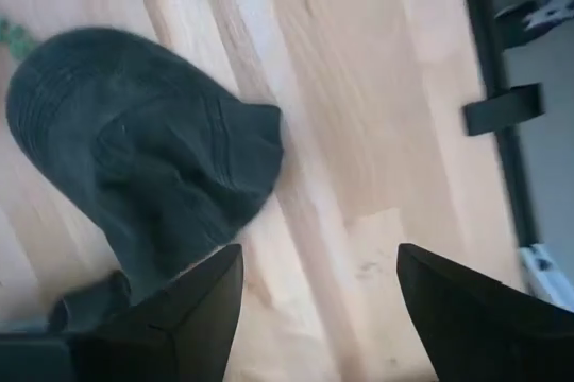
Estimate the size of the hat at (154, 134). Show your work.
Actual span ~ 19.4 cm
Edges: (76, 29), (231, 238)
Apparent span = sqrt((231 - 76)**2 + (238 - 29)**2) = 260 px
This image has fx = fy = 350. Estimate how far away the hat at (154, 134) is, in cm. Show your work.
Depth = focal length * actual span / apparent span = 350 * 19.4 / 260 = 26.1 cm
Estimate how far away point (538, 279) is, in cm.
28.4
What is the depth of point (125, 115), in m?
0.242
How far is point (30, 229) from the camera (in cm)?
30.6
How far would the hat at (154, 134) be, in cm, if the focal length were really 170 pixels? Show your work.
Depth = focal length * actual span / apparent span = 170 * 19.4 / 260 = 12.7 cm
